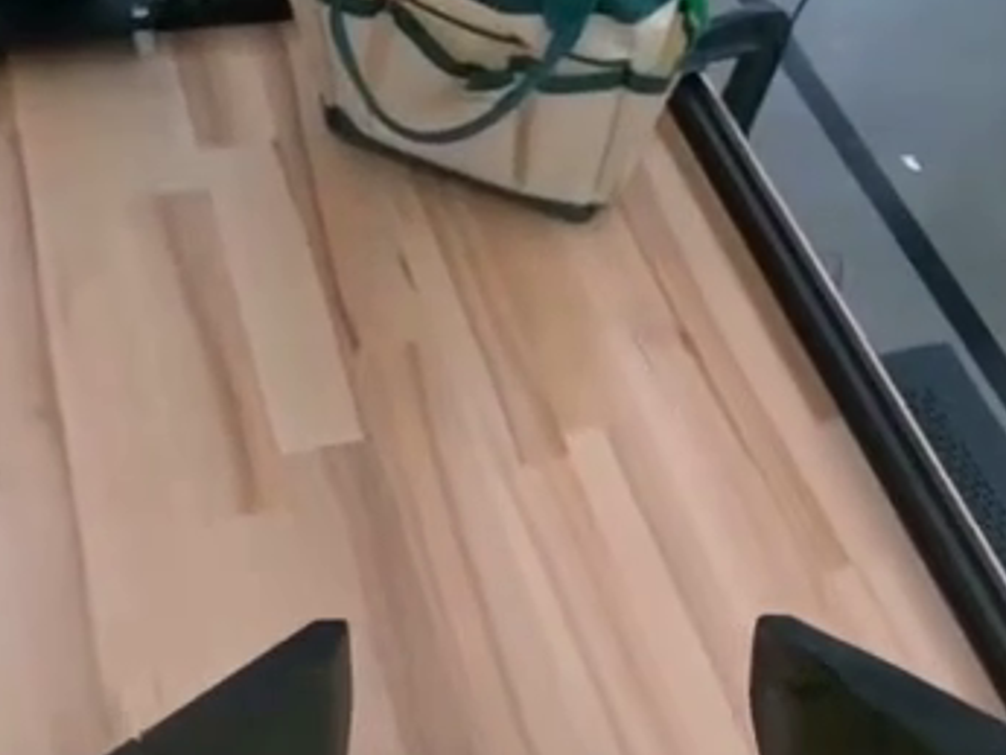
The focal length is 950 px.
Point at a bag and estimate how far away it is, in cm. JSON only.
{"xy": [497, 65], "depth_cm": 44.8}
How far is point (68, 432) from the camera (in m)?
0.44
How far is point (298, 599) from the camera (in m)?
0.41
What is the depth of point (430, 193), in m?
0.54
